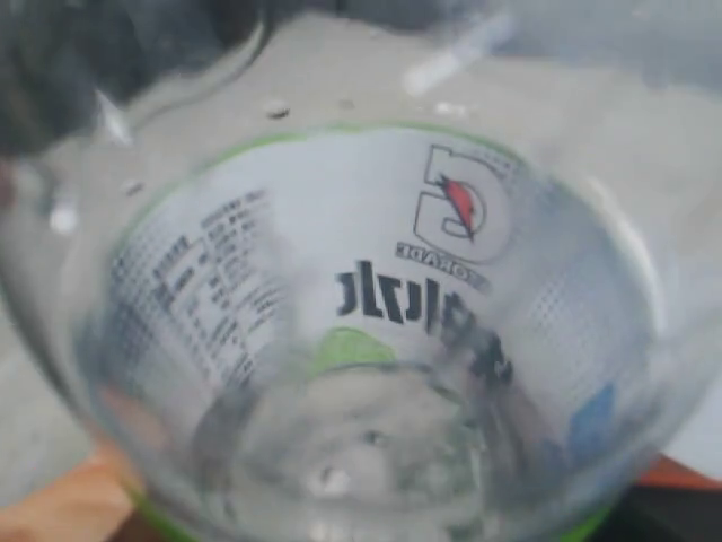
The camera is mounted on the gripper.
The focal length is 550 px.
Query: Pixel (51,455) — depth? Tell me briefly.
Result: 39.9 centimetres or so.
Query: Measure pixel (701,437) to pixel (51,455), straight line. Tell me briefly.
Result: roughly 42.6 centimetres
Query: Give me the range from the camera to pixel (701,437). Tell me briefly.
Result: Depth: 32.8 centimetres.
